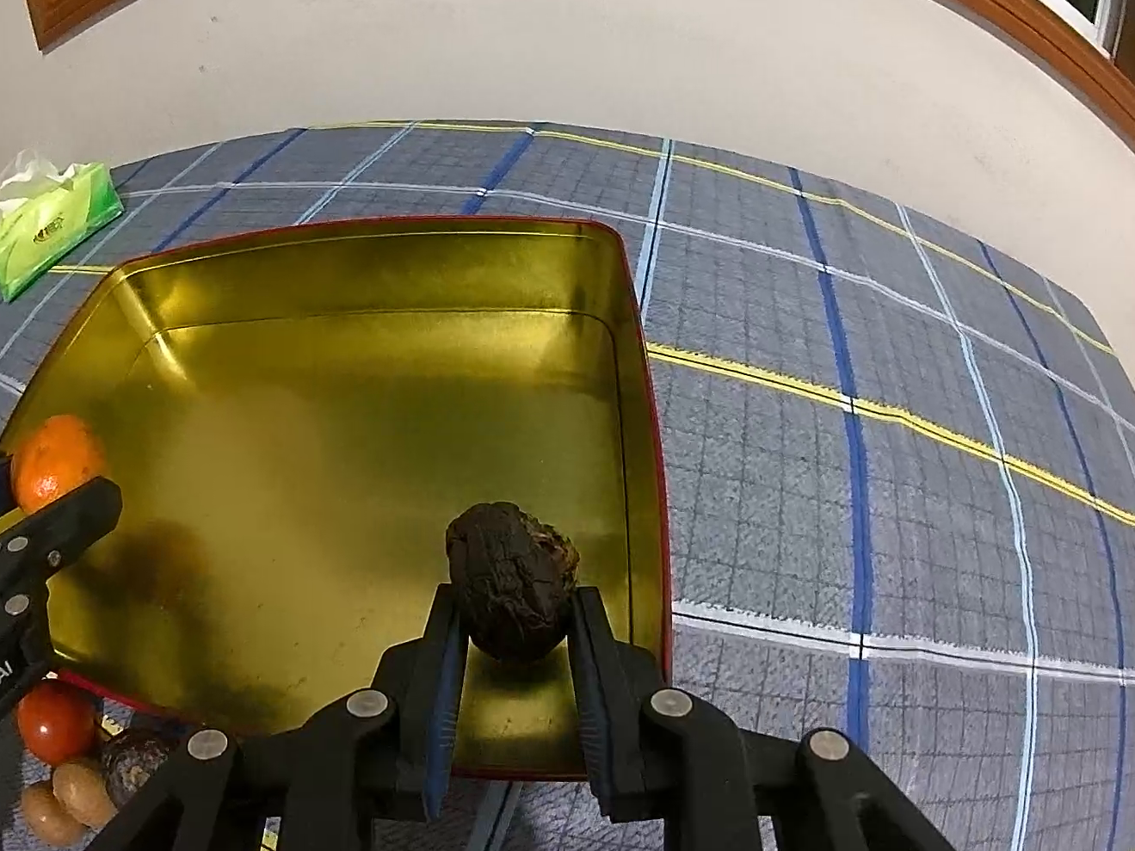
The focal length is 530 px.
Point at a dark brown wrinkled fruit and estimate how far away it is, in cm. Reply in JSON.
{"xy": [511, 566], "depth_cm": 10.9}
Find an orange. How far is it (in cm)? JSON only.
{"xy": [62, 453], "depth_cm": 12.4}
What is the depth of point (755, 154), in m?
0.434
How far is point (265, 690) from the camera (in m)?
0.140
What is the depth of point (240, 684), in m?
0.140
